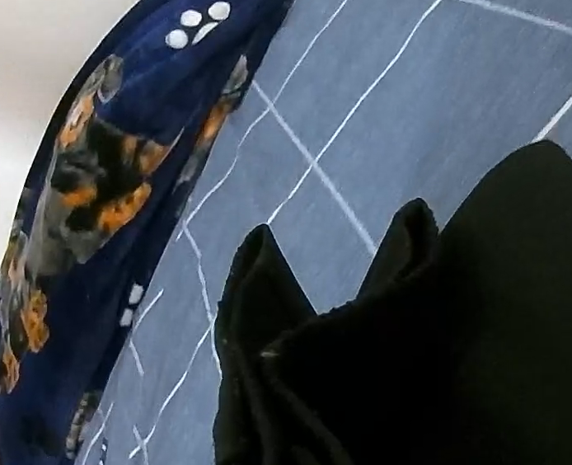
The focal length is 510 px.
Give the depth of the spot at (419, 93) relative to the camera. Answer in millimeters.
225

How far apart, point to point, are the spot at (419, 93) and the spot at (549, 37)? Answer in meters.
0.069

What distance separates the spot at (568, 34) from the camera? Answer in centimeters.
16.1

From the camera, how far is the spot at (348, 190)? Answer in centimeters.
24.2

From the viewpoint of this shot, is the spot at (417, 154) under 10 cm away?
No

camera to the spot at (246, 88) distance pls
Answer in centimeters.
45.4

